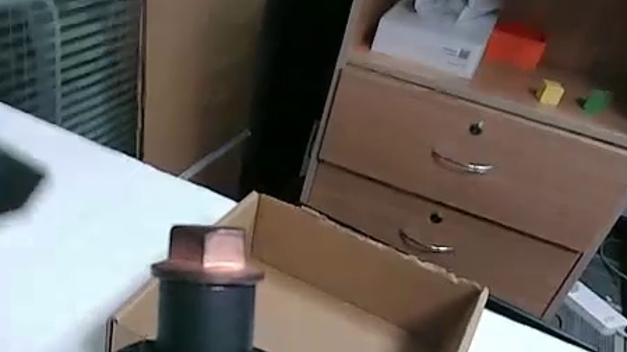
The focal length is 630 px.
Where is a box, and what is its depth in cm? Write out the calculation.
Position in the image: (450, 46)
Edges: (383, 17), (485, 47)
Span in the image = sqrt((485 - 383)**2 + (47 - 17)**2) = 106 px
Actual span ~ 18.9 cm
Distance = focal length * actual span / span in the image = 630 * 18.9 / 106 = 112.3 cm
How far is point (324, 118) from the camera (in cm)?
124.3
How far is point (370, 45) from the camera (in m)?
1.221
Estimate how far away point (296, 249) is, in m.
0.415
